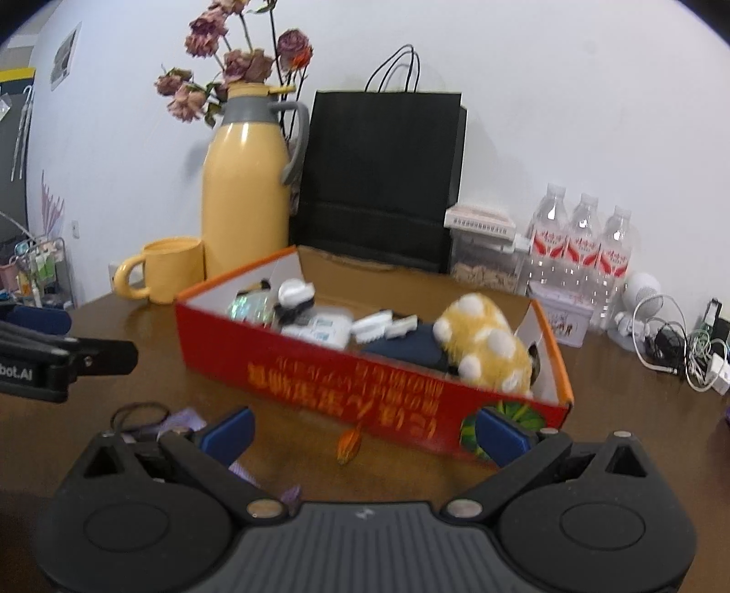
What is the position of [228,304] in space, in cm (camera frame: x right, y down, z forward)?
(-14.4, -2.6, 33.6)

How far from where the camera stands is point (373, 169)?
48.5 centimetres

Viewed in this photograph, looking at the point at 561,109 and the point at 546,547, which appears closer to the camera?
the point at 546,547

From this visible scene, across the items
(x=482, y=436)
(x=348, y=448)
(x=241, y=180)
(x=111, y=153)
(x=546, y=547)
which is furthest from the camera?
(x=111, y=153)

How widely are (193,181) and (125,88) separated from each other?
585 mm

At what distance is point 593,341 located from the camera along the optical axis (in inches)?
18.33

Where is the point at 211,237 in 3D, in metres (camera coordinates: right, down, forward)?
(-0.224, -0.133, 0.444)

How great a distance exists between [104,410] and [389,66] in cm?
67.8

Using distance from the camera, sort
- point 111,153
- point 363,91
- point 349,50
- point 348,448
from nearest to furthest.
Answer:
point 348,448 < point 363,91 < point 349,50 < point 111,153

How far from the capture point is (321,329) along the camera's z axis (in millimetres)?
302

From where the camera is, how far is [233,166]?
40.1 cm

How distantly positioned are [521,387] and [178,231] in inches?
37.19

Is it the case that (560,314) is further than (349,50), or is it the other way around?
(349,50)

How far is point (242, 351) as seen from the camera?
0.26 meters

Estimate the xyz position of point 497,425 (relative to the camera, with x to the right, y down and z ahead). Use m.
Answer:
(0.047, 0.035, 0.112)

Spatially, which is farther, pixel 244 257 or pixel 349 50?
pixel 349 50

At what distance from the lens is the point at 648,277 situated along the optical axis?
42.6 centimetres

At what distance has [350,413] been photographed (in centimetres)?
24.6

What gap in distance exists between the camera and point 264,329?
9.41 inches

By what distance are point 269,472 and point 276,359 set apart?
0.275 feet

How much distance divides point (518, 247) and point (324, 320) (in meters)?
0.29

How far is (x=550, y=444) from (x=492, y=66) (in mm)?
629

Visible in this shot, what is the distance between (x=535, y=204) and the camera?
1.668ft
